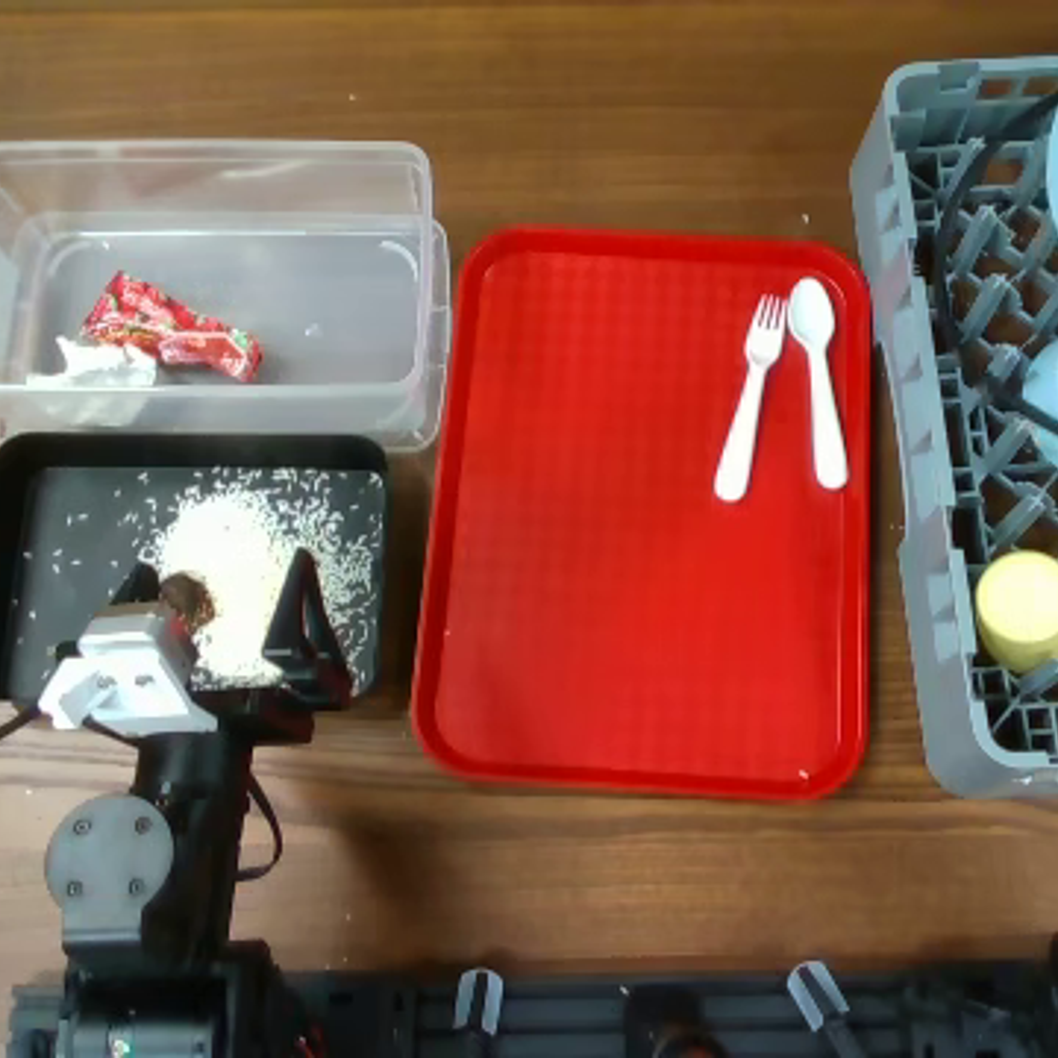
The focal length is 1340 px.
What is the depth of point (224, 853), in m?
0.674
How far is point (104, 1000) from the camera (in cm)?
63.6
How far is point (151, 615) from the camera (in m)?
0.764
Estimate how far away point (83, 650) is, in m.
0.713
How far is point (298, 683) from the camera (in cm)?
70.0
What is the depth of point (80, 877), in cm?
58.5
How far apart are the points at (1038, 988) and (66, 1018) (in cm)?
49.8
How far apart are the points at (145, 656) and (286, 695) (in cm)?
9.5
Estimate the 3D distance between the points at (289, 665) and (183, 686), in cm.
5.8
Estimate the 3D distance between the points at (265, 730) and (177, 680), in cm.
5.2
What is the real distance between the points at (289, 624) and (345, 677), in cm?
5.3
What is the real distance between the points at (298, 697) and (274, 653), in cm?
4.9
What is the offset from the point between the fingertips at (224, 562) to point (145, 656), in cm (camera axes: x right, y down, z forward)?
-4.6, 5.3, 0.4
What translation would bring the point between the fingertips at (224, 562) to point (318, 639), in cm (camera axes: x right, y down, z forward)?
5.7, 4.1, -1.7
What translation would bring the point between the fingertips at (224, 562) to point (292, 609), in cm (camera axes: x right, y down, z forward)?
5.0, 2.3, -5.0
